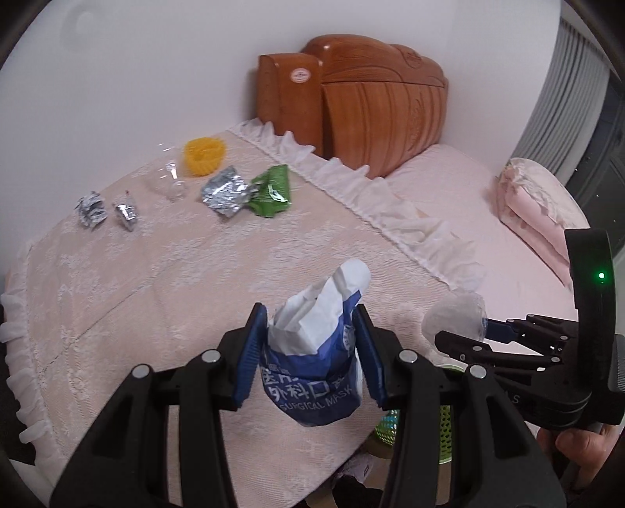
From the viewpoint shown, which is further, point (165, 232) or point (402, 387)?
point (165, 232)

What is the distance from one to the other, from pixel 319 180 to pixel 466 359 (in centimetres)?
34.4

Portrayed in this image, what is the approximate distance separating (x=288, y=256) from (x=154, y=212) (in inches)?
9.19

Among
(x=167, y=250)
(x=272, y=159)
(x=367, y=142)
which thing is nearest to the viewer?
(x=167, y=250)

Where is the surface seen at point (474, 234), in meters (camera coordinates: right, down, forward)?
(0.710, -0.088, 0.849)

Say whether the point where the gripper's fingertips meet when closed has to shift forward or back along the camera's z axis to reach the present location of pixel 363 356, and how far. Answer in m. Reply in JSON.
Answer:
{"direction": "back", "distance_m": 0.039}

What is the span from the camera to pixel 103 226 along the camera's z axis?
11.62 inches

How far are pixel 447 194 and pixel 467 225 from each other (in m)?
0.20

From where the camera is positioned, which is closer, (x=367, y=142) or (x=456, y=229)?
(x=367, y=142)

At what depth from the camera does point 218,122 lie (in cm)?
47.8

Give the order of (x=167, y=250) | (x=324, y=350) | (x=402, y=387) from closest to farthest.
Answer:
(x=402, y=387) → (x=324, y=350) → (x=167, y=250)

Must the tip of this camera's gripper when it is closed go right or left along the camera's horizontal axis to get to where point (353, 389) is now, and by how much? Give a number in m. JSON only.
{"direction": "right", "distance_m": 0.021}

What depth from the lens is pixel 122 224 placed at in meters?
0.30

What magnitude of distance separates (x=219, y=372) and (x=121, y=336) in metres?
0.23

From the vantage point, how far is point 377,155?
0.79 metres

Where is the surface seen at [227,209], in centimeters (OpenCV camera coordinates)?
(-11.4, -6.5, 32.7)

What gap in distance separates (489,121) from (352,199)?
5.234 ft

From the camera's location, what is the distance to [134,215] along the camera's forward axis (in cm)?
28.9

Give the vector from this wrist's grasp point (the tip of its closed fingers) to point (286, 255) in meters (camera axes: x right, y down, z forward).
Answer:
(-0.026, -0.034, 0.166)

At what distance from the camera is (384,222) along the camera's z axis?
33.7 cm

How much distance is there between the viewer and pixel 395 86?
0.70 m

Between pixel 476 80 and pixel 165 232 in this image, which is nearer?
pixel 165 232

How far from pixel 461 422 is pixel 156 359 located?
0.855 ft

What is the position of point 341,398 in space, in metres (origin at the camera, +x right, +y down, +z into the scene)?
(0.015, 0.065, 0.095)

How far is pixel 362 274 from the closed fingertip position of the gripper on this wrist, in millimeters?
39

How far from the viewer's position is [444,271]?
294 mm

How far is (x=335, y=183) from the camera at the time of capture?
38.8 cm
